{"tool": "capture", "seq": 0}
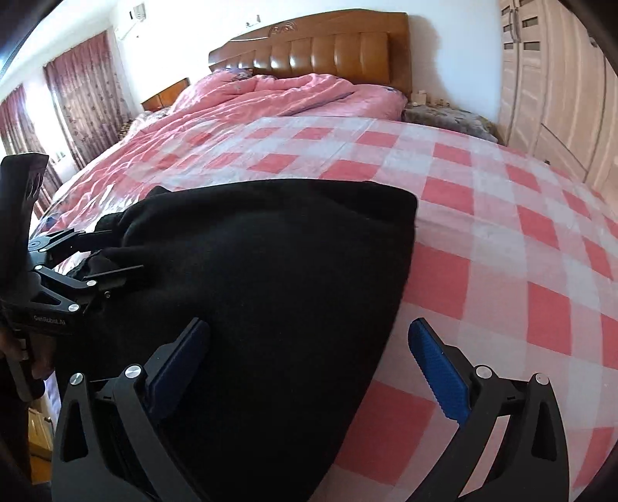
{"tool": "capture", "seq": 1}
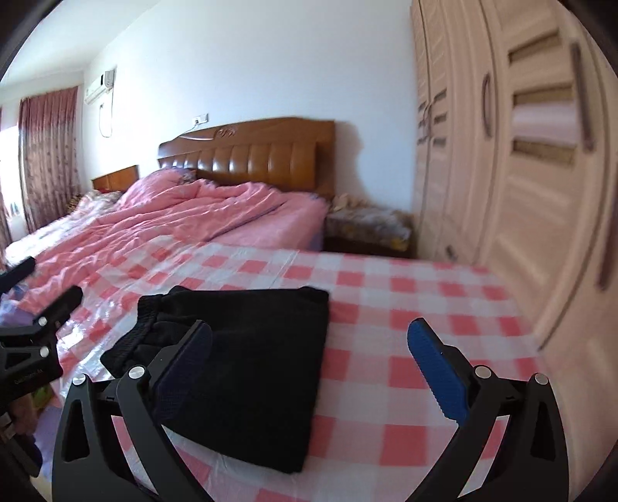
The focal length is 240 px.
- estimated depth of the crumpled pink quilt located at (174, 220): 39.8 in
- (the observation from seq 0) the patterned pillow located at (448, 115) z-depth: 39.7 in
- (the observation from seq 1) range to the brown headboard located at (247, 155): 66.6 in
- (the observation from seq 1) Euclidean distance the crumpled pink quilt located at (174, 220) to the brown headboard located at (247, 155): 36.7 in
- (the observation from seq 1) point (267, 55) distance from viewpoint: 55.8 in
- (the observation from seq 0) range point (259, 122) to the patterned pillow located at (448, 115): 45.2 in
